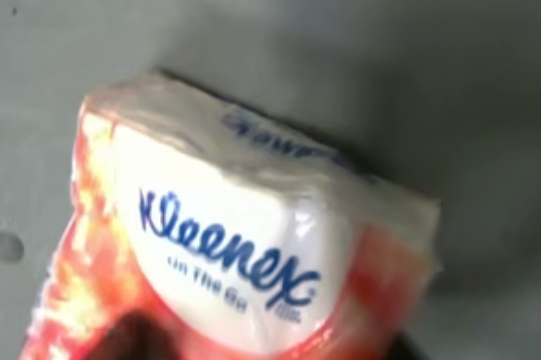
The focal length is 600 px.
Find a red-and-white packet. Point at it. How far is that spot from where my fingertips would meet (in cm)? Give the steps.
Where the fingertips would meet: at (249, 345), depth ≈ 9.5 cm
Red-and-white packet: at (235, 235), depth ≈ 7.3 cm
Forward = object depth - fingertip depth = 7.3 - 9.5 = -2.2 cm
Right of the fingertips ≈ -0.1 cm
Down from the fingertips ≈ -2.1 cm
Straight-line distance = √(forward² + right² + down²) = √((-2.2)² + (-0.1)² + (-2.1)²) = 3.0 cm
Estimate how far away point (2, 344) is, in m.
0.123
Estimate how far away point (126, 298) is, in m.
0.082
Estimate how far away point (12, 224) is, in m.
0.113
